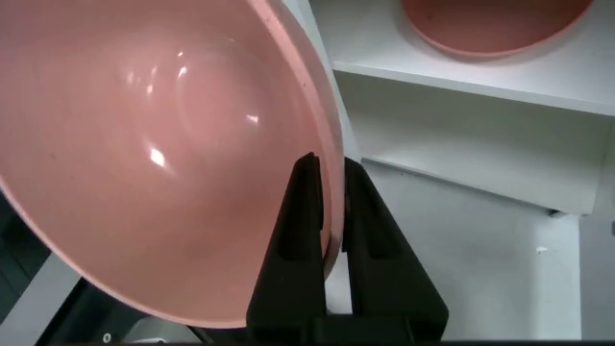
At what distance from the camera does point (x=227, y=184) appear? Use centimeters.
Around 17.5 centimeters.
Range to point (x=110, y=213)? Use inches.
Somewhere near 6.5 inches.
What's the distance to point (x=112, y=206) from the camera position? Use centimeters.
Its depth is about 16.7 centimeters.
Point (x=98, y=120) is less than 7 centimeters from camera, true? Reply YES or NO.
NO
